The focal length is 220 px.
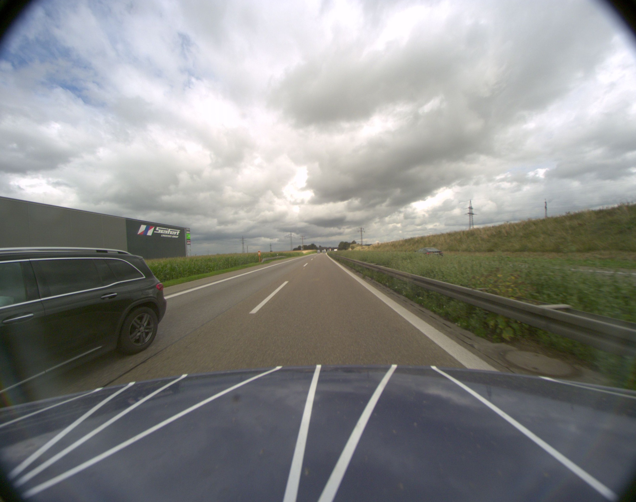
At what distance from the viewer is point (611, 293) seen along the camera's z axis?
3.67 meters

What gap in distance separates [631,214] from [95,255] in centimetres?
9180

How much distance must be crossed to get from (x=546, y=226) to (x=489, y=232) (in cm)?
923

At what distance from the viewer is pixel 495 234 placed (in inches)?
1308

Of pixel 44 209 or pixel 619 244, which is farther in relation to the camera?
pixel 44 209

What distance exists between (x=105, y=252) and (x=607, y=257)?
89382 mm

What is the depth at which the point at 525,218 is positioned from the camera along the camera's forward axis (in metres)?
31.3

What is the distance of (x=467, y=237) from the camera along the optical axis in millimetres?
38860

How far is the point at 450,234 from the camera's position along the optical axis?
47850 millimetres

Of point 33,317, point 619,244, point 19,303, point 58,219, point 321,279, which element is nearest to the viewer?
point 33,317

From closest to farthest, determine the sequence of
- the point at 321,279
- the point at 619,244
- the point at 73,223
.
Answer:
the point at 321,279
the point at 619,244
the point at 73,223

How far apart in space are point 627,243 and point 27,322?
30.5 m

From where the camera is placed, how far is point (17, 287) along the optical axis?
8.29ft

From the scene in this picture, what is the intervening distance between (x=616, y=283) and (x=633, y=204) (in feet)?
96.0

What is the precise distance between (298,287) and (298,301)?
2877mm

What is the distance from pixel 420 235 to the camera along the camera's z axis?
6552cm

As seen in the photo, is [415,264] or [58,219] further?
[58,219]

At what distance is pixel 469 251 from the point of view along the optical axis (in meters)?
34.5

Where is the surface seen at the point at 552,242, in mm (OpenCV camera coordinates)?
(23828, -1108, 22774)

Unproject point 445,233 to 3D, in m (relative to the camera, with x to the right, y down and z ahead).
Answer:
(28.67, -4.57, 50.76)

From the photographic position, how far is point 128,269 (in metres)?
3.78

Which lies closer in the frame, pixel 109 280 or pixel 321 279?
pixel 109 280

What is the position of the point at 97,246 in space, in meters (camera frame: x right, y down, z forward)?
(-56.85, -1.89, 57.30)
